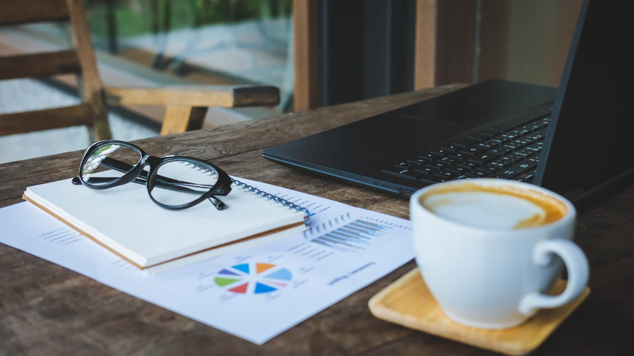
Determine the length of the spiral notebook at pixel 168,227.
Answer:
In real life, the spiral notebook at pixel 168,227 is about 9 inches long.
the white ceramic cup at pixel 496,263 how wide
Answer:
Edge to edge, the white ceramic cup at pixel 496,263 spans 4 inches.
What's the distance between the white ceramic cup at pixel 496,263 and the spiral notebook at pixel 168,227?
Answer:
The white ceramic cup at pixel 496,263 and the spiral notebook at pixel 168,227 sit about 11 inches from each other.
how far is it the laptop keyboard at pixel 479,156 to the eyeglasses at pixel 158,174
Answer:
The real-world distance between the laptop keyboard at pixel 479,156 and the eyeglasses at pixel 158,174 is approximately 12 inches.
